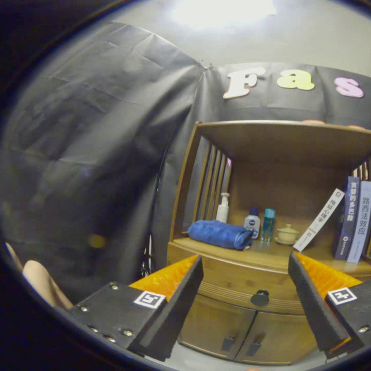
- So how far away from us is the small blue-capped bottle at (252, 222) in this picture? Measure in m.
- 0.583 m
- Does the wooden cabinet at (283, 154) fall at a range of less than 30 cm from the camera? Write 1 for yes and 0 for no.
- 0
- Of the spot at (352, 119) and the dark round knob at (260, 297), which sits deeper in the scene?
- the spot at (352, 119)
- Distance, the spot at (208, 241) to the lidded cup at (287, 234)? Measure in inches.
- 10.8 in
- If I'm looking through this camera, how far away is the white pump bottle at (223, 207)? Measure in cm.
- 63.7 cm
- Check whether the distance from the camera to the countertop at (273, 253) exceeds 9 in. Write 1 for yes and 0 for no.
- 1
